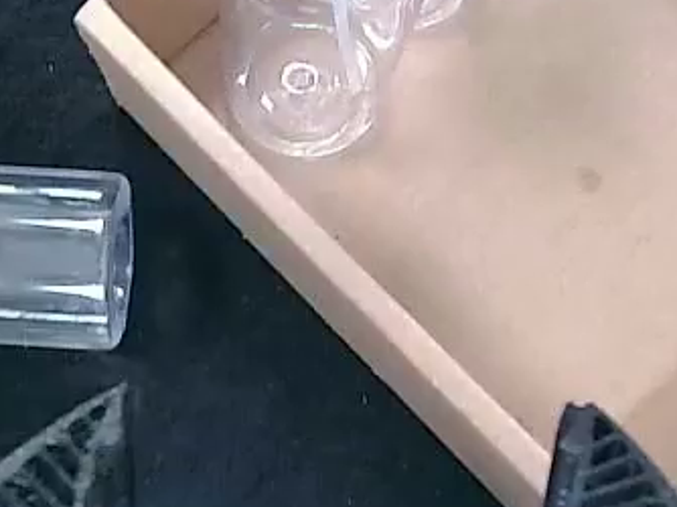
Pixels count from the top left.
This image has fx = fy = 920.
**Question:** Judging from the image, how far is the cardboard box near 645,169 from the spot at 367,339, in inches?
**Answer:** About 3.9 in

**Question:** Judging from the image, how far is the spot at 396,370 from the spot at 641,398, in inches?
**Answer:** About 2.8 in

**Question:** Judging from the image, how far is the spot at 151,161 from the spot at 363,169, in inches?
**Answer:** About 2.2 in

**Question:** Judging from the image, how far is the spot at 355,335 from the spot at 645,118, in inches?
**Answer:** About 4.1 in

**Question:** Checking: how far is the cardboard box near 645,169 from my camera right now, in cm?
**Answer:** About 25.4 cm

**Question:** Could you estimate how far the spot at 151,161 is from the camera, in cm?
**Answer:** About 24.2 cm

